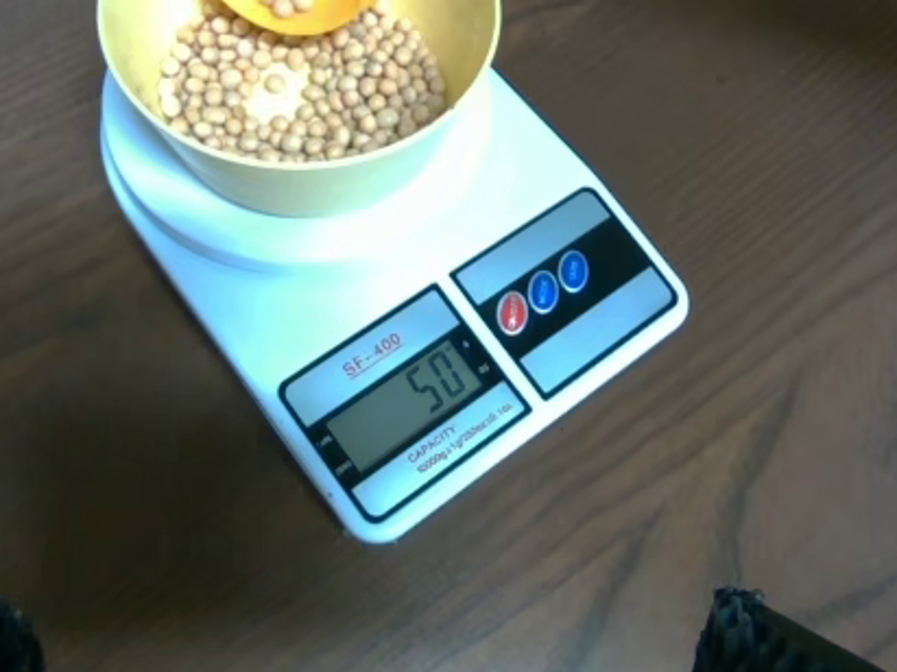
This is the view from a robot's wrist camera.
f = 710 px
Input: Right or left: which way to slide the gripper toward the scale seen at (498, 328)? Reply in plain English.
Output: For alignment with the scale seen at (498, 328), the direction of travel is right.
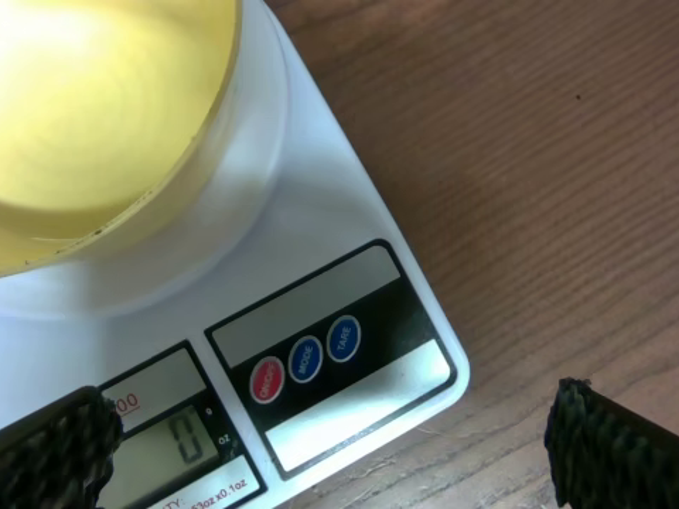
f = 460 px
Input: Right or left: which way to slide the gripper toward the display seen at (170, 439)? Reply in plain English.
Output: For alignment with the display seen at (170, 439), the direction of travel is left.
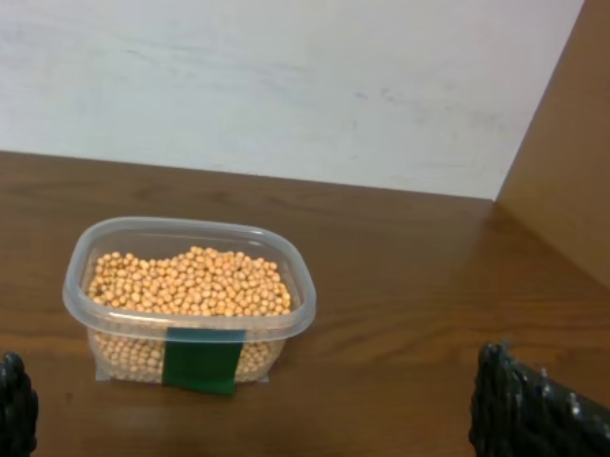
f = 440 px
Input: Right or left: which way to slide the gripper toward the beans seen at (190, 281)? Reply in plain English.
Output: For alignment with the beans seen at (190, 281), the direction of travel is left.
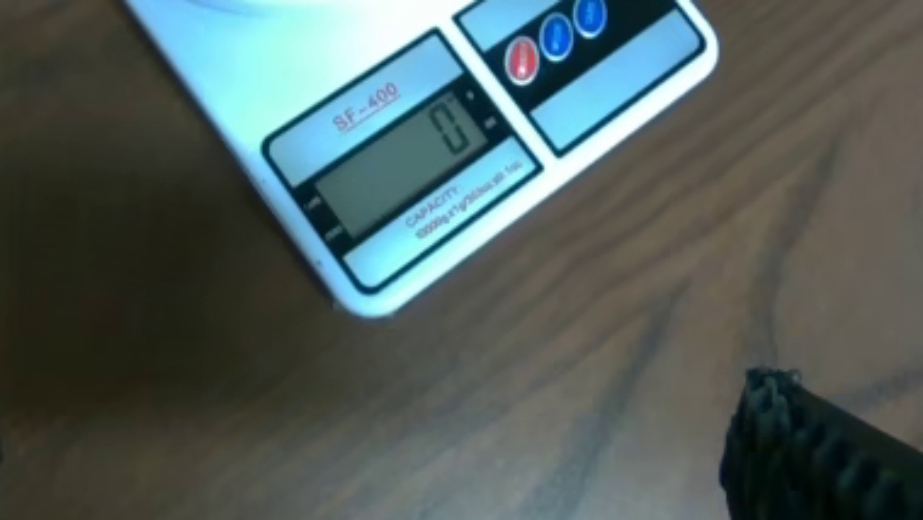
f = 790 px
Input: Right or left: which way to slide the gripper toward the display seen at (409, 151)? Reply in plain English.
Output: For alignment with the display seen at (409, 151), the direction of travel is right.
